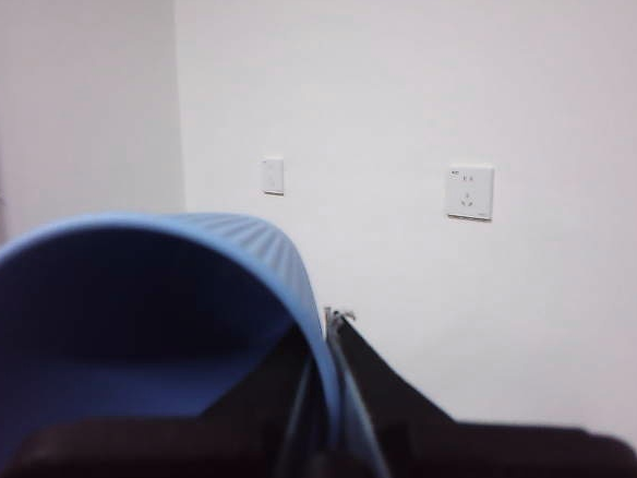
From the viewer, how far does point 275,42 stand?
1110mm

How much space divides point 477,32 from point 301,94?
40.7 cm

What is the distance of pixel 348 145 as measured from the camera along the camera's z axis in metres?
1.034

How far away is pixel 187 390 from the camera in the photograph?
16.7cm

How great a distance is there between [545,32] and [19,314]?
2.724 ft

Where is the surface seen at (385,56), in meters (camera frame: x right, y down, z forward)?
(0.129, -0.353, 0.943)

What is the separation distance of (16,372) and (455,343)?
2.943ft

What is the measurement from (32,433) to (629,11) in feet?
2.730

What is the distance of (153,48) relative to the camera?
1.303 metres

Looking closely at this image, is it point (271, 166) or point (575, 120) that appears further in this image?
point (271, 166)

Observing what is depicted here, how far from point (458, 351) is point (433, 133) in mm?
414

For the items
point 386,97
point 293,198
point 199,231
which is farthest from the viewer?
point 293,198

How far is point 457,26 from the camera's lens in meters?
0.843

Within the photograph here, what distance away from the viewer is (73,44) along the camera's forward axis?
1.169m

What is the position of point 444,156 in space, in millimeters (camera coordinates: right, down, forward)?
(230, -151, 892)

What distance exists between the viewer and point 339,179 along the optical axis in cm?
106.4

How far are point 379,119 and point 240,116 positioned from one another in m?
0.411

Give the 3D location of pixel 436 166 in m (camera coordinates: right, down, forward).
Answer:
(0.219, -0.135, 0.905)

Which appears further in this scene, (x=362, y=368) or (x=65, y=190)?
(x=65, y=190)

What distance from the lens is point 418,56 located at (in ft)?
2.949

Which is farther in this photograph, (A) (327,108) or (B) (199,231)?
(A) (327,108)

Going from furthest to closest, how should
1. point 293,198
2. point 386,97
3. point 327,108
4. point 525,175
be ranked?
point 293,198 > point 327,108 > point 386,97 > point 525,175

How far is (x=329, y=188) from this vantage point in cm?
108.7
